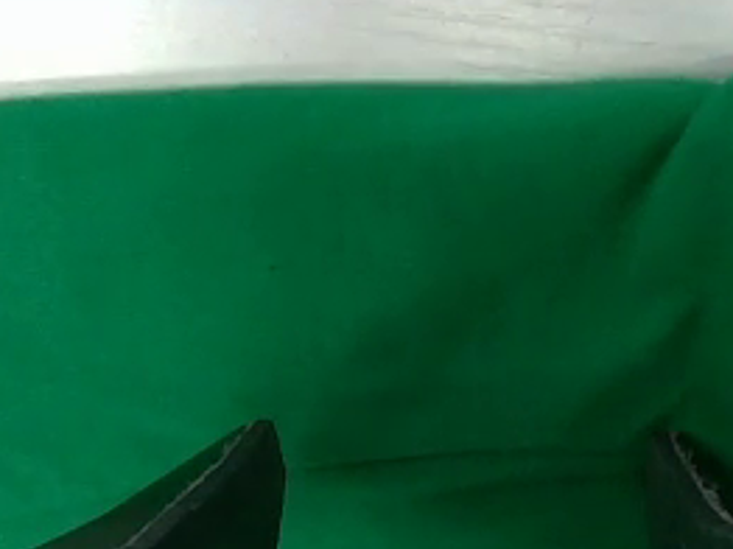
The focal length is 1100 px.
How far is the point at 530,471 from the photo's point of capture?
0.505 feet

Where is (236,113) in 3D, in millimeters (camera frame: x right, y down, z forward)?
(-17, -22, 153)

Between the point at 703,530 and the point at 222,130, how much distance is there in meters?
0.08

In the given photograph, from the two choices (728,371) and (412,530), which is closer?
(728,371)

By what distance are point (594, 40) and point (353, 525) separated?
78 mm

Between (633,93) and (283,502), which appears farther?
(283,502)

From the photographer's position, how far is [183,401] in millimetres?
166

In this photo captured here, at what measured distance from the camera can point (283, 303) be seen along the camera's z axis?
0.514 feet

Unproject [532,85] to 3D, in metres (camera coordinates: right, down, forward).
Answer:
(0.022, -0.025, 0.144)

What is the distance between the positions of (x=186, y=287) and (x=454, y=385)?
4.1 centimetres

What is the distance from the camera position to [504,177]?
142 millimetres

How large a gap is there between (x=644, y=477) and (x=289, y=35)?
0.08 m

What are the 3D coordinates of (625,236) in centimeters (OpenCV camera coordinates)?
(3.4, -0.5, 14.1)

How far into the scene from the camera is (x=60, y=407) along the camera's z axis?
168 mm

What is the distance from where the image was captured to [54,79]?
0.16 meters

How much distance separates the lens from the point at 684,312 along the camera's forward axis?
0.461 feet

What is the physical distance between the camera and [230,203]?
155mm

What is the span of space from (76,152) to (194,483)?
0.190 ft

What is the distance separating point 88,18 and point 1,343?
0.157ft

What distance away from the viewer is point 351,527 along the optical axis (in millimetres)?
165
